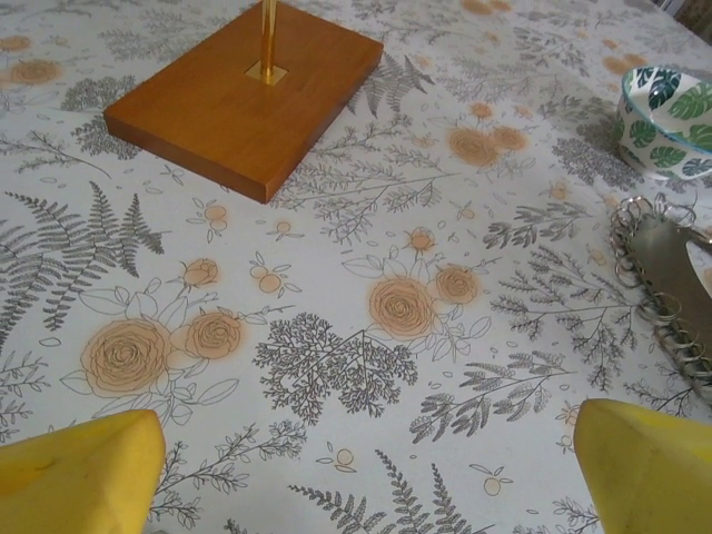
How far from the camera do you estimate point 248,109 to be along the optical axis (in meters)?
0.30

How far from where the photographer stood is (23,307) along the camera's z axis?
0.701ft

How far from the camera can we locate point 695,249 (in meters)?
0.34

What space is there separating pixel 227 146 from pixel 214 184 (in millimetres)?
26

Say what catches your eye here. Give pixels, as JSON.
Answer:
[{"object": "keyring", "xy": [668, 278]}]

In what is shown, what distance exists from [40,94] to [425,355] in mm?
315

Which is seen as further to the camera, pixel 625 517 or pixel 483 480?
pixel 483 480

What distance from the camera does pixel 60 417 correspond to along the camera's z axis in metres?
0.19

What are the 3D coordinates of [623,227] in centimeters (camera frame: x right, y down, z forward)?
(20.6, -3.1, 33.5)

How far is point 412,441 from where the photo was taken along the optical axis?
214 mm

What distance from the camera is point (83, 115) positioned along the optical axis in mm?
295

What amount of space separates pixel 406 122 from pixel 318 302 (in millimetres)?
189

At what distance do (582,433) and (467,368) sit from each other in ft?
0.50

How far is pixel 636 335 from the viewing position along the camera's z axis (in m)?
0.28

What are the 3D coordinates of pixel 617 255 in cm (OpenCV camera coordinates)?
(19.1, -0.9, 31.8)

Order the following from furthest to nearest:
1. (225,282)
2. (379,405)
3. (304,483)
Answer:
(225,282)
(379,405)
(304,483)

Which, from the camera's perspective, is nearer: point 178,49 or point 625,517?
point 625,517

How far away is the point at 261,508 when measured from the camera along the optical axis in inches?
7.30
